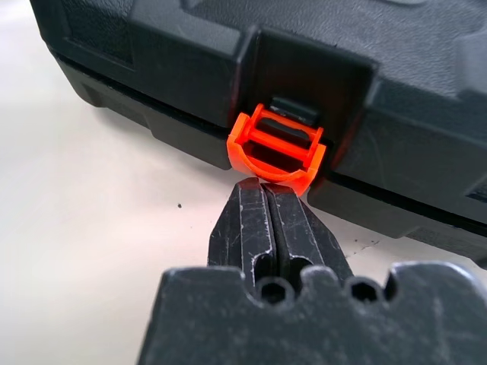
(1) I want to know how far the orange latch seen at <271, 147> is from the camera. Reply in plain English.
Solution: Measured from the camera, the orange latch seen at <271, 147> is 9.1 cm away.
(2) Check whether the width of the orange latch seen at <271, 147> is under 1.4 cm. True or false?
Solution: false
